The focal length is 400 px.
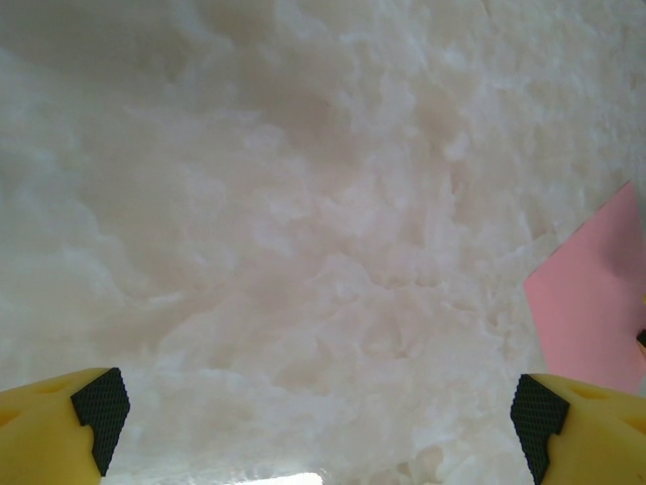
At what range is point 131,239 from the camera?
160 millimetres

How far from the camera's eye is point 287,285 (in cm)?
19.6

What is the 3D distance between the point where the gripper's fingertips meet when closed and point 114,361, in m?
0.105

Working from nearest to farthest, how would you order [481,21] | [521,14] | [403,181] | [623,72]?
[403,181], [481,21], [521,14], [623,72]

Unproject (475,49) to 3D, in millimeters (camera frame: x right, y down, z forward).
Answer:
(106, -131, 262)

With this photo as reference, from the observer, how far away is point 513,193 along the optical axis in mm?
287

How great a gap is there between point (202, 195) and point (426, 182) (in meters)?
0.136

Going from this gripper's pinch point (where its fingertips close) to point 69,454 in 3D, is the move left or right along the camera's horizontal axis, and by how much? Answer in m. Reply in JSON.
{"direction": "left", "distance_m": 0.048}

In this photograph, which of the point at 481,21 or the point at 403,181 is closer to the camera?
the point at 403,181

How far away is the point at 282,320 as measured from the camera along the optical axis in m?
0.195

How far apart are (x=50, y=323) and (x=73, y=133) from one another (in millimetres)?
72

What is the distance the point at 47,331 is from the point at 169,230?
0.058 metres

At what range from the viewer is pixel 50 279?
0.146 metres

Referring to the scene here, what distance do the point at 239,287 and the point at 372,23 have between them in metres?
0.161

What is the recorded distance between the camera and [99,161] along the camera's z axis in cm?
15.4

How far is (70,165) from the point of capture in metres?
0.149

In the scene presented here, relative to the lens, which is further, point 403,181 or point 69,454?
point 403,181

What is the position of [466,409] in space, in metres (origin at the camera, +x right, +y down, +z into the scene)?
(0.102, 0.111, 0.267)

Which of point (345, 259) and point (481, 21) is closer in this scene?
point (345, 259)

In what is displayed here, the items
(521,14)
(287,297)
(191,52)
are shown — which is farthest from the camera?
(521,14)

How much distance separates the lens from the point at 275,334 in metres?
0.194

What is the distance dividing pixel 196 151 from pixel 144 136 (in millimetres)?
21

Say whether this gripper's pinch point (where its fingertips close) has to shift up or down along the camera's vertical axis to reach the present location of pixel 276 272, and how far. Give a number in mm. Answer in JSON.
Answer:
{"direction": "up", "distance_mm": 21}

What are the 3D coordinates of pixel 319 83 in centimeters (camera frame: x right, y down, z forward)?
(0.2, -8.3, 20.2)

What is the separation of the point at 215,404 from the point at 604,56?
0.420 meters

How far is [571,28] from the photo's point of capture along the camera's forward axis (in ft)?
1.052

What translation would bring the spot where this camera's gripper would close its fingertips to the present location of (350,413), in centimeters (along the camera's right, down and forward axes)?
(1.8, 5.8, 12.4)
